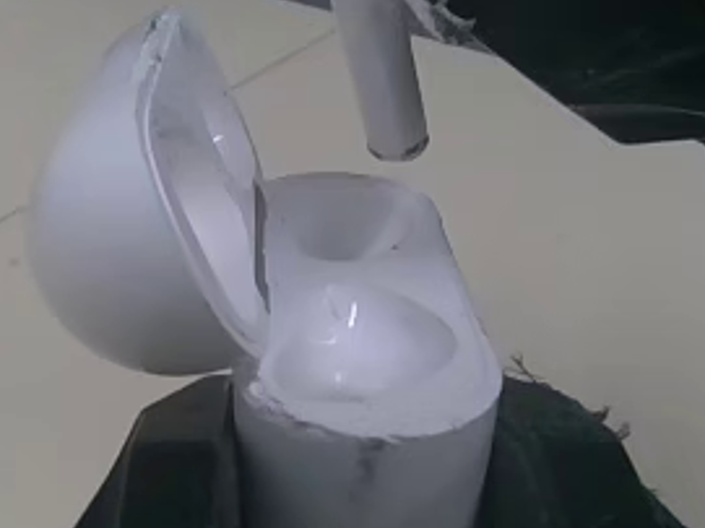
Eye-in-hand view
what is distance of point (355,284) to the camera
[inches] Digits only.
3.2
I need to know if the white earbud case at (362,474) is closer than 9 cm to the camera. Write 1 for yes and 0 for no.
1
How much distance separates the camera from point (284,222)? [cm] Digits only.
9.0
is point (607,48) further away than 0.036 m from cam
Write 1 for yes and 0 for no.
1
